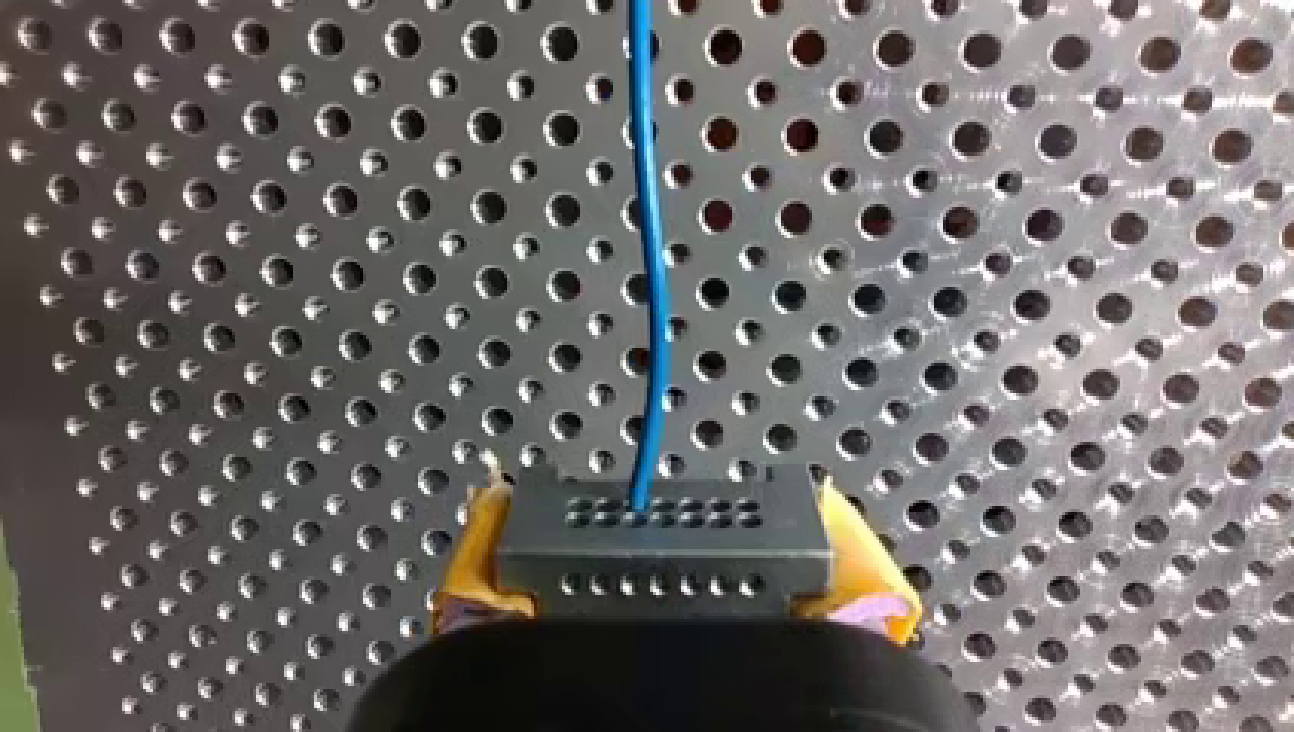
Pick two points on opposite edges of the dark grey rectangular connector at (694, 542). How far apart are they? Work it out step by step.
True size ≈ 4.0 cm
Edge pixels: (498, 542), (828, 542)
Size in the image = 828 - 498 = 330 px
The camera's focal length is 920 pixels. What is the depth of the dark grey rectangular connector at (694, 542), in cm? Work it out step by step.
Distance from the camera = focal length · true size / size in the image = 920 · 4.0 / 330 = 11.2 cm
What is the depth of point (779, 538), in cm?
11.2
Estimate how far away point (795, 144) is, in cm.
23.4
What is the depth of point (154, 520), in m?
0.286
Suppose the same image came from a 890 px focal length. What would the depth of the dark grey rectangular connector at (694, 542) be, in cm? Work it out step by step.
Distance from the camera = focal length · true size / size in the image = 890 · 4.0 / 330 = 10.8 cm
